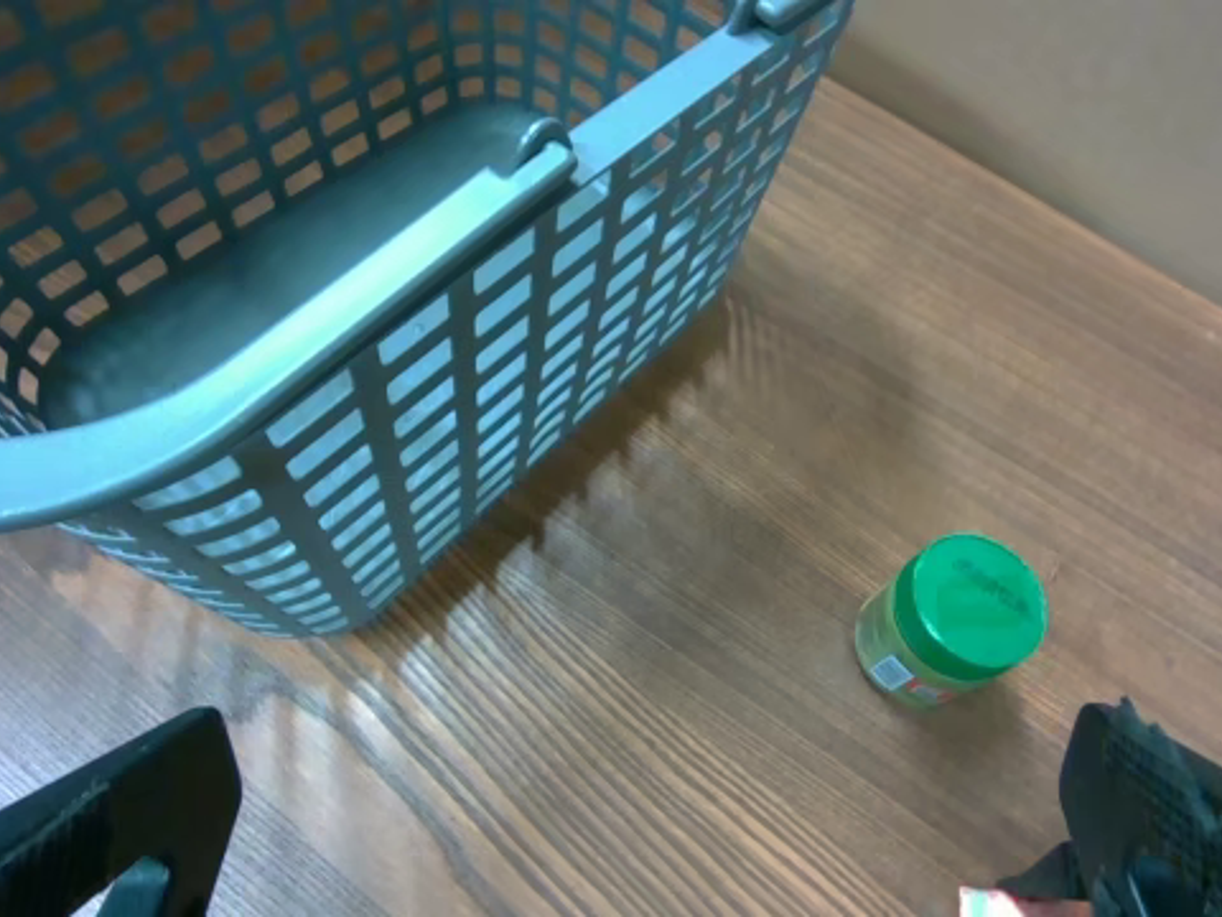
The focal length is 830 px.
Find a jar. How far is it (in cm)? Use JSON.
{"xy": [953, 622], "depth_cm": 37.5}
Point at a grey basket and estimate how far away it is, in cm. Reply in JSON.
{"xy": [276, 245], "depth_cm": 51.0}
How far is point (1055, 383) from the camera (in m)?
0.562
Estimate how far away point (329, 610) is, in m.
0.345
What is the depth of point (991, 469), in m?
0.520
